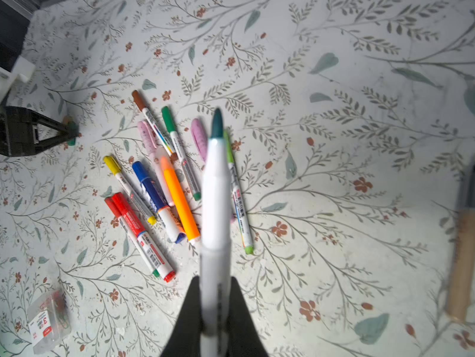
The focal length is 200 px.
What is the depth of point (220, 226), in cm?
6.2
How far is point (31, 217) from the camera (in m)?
0.39
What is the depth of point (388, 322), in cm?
17.2
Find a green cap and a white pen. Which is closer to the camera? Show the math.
Green cap: at (167, 118), depth ≈ 29.0 cm
White pen: at (217, 244), depth ≈ 6.2 cm
Depths: 6.2 < 29.0
Closer to the camera: white pen
